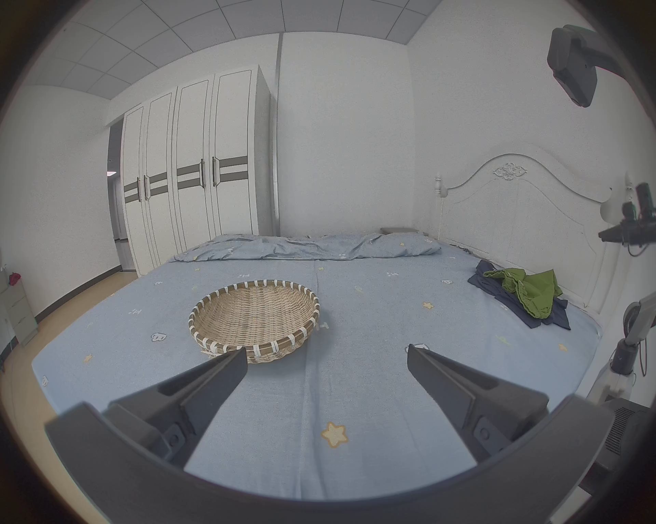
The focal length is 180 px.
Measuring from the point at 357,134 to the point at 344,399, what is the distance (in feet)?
6.917

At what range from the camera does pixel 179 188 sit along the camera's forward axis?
1.169 metres

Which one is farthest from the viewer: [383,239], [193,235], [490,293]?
[193,235]

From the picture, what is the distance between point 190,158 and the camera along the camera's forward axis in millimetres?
1105

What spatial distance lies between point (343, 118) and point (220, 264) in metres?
1.831

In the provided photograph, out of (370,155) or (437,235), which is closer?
(437,235)

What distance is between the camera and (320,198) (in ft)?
5.946

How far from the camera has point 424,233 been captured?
1.667 m

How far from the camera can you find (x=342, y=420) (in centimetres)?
20.0

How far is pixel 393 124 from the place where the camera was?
1.581 metres

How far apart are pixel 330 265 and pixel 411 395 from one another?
0.627 m

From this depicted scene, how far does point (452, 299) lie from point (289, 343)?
1.737ft

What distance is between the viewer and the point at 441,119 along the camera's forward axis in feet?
3.669

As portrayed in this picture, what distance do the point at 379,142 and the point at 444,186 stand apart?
875 mm

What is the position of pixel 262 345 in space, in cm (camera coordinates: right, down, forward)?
(-9.7, 12.4, 24.1)

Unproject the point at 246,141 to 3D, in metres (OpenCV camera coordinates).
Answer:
(-0.619, -0.928, 1.130)

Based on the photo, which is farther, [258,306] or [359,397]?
[258,306]

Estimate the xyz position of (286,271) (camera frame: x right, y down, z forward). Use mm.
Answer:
(-170, 38, 732)

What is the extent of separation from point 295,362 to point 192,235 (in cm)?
157.2

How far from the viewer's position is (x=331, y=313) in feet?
1.510

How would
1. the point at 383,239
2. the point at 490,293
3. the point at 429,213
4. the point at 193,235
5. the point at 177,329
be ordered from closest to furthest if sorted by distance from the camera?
the point at 177,329
the point at 490,293
the point at 383,239
the point at 193,235
the point at 429,213

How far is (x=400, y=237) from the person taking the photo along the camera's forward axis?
3.490 feet

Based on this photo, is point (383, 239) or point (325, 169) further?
point (325, 169)
